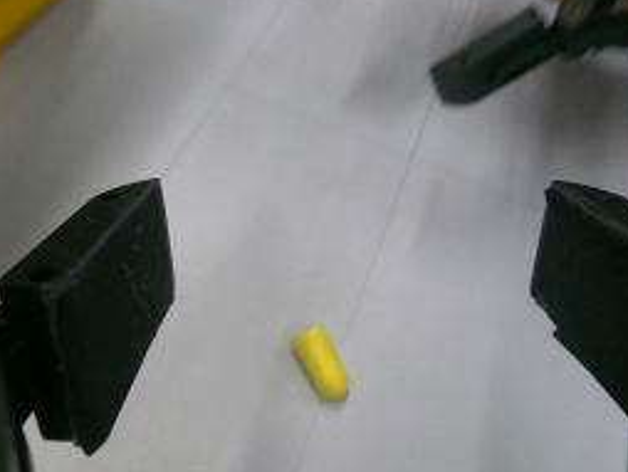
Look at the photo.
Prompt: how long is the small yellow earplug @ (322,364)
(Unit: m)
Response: Approximately 0.027 m.

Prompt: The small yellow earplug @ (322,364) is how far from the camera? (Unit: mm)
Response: The small yellow earplug @ (322,364) sits about 179 mm away.

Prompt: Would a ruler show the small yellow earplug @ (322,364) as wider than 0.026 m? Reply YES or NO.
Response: NO.

